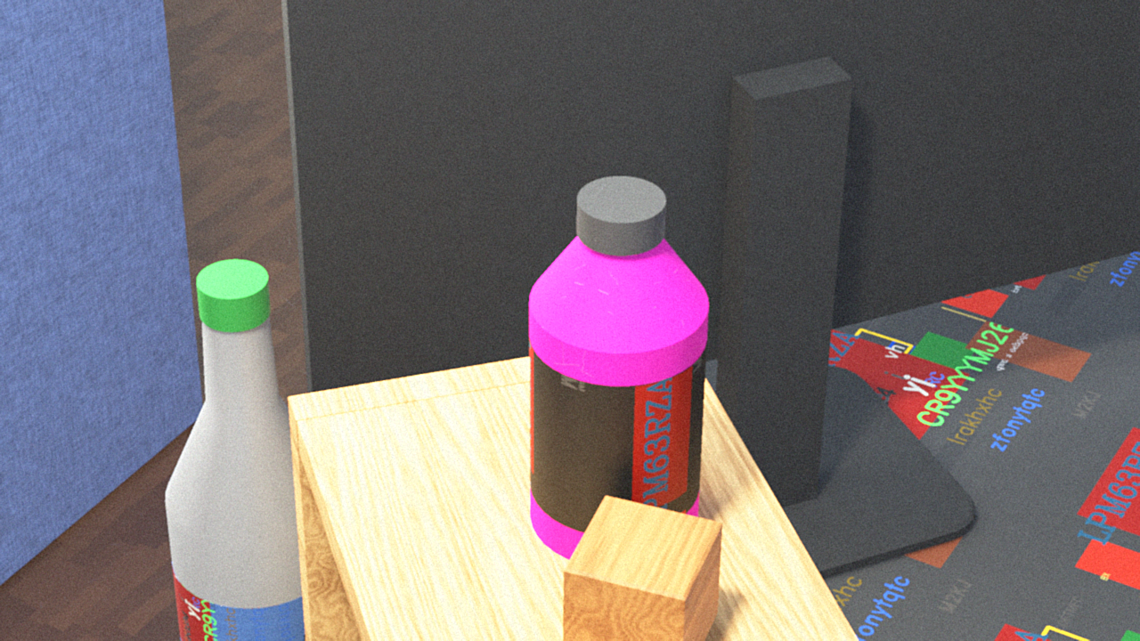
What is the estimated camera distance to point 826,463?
1390 mm

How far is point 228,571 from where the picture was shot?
3.485 feet

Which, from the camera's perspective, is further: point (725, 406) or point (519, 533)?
point (725, 406)

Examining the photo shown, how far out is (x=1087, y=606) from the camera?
1.305m

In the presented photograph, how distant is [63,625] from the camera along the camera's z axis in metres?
2.540

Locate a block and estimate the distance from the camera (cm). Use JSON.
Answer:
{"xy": [642, 576], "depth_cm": 79.7}

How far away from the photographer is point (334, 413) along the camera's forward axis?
93.9cm

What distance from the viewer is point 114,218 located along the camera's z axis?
101.16 inches

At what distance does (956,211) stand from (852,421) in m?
0.161

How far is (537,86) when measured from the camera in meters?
1.167

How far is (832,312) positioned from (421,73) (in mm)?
285

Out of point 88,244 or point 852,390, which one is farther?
point 88,244

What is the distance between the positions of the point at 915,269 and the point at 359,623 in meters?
0.567

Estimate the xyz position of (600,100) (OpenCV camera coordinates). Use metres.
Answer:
(0.015, -0.108, 1.186)

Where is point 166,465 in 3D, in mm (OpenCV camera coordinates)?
(-463, 166, 2765)

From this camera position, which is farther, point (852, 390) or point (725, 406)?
point (852, 390)

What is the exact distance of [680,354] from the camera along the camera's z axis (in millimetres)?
821

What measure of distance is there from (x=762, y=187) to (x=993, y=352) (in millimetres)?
333
